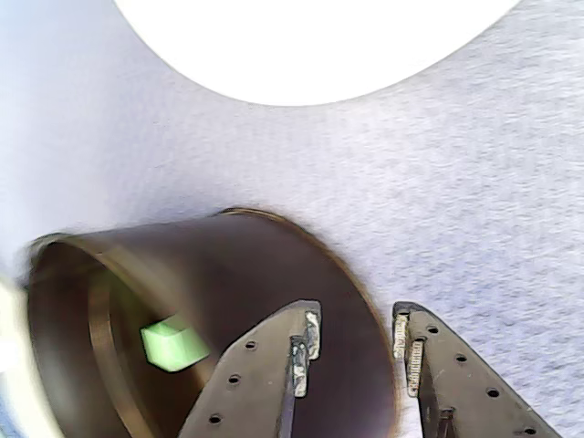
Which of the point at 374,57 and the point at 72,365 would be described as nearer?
the point at 374,57

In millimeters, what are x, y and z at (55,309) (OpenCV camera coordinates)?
(-150, 51, 232)

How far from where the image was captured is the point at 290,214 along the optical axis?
0.225 metres

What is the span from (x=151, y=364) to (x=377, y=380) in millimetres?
147

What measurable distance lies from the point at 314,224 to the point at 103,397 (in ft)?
0.548

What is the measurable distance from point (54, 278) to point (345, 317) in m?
0.155

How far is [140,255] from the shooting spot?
6.18 inches

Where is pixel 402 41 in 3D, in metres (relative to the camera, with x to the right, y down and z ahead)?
(0.025, -0.058, 0.156)

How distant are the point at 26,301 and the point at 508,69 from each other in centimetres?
25.1

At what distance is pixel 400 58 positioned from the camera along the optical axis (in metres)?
0.158

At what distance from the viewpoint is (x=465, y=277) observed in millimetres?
191

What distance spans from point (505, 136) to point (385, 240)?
0.067 m

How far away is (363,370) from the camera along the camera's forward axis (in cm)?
19.6

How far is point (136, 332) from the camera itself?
10.55 inches

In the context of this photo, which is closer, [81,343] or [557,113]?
[557,113]

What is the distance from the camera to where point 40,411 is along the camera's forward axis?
41.7 centimetres

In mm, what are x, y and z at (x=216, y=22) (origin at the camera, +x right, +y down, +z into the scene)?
(-47, -82, 193)

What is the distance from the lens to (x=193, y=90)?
22.8 centimetres

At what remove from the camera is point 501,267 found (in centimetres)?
18.1

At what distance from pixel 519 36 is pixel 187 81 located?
0.155 m

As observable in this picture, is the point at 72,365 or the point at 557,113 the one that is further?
the point at 72,365
